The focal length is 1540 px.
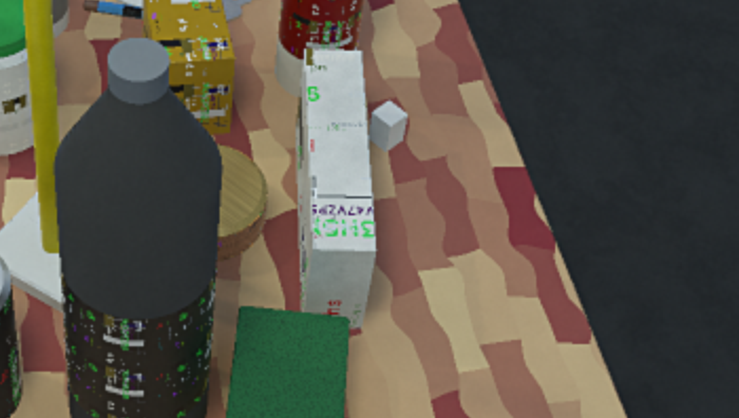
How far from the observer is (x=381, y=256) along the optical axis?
1.08m

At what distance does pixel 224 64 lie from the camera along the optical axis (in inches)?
42.31

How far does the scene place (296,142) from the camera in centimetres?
112.6

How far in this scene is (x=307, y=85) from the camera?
1.05m

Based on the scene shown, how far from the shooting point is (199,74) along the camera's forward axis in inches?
42.42

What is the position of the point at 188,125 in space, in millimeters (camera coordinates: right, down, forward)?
(-91, -42, 776)

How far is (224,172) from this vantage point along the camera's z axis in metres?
1.06

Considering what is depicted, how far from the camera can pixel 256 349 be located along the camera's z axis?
38.10 inches

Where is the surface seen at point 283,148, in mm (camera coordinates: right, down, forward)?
(-63, -44, 1129)

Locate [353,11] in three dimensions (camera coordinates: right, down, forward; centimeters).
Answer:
(-1.1, -14.1, 110.6)

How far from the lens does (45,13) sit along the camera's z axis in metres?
0.86

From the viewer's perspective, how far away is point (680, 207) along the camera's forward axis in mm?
2079
